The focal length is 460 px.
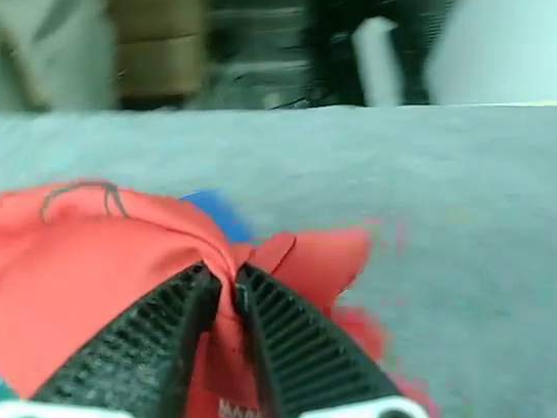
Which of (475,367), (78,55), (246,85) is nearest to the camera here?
(475,367)

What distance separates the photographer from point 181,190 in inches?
15.20

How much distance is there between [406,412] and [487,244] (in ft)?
1.012

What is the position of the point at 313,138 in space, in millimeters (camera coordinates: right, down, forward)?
(30, -61, 402)

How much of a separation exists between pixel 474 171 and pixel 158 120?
0.273 metres

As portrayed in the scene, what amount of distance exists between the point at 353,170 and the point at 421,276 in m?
0.100

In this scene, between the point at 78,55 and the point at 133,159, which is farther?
the point at 78,55

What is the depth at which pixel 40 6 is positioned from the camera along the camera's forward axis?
0.751m

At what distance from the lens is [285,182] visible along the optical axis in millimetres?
388

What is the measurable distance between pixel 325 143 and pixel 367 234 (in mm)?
90

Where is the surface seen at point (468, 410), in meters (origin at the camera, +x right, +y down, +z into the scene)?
(0.123, 0.131, 0.311)

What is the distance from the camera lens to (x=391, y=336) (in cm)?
33.3

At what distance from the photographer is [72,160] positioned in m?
0.409

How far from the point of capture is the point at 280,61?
1175mm

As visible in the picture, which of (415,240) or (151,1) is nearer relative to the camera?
(415,240)

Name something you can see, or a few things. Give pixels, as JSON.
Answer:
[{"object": "red shirt", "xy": [92, 259]}]

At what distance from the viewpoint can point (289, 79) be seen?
1.155m

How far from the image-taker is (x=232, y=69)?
1.179 meters
